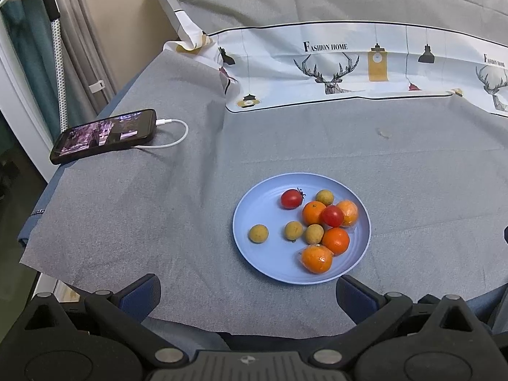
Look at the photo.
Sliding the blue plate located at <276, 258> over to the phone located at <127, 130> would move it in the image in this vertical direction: up.
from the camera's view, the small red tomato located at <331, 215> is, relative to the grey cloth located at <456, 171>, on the left.
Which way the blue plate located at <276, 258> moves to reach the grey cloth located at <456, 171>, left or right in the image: right.
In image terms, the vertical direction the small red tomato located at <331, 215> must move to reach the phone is up.
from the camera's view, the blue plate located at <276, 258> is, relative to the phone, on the right.
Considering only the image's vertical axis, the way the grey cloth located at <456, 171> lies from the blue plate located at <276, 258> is up.
